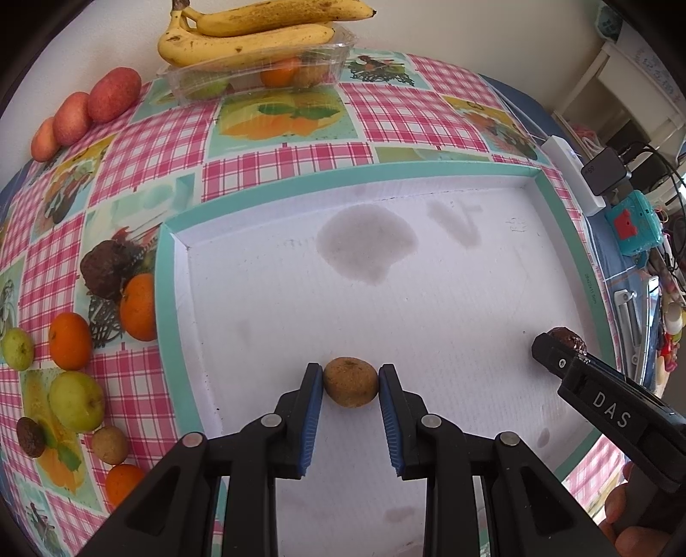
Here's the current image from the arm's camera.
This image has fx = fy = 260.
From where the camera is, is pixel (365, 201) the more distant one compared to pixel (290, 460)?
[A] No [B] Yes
B
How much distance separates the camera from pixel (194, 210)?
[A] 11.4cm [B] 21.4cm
A
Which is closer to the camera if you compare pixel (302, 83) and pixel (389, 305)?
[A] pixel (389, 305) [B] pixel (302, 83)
A
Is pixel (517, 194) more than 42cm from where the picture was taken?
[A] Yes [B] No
B
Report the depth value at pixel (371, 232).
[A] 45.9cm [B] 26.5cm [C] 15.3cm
C
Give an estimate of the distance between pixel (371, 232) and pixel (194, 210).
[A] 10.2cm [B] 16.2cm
A
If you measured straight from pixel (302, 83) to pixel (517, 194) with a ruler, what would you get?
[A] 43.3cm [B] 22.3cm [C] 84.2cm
B
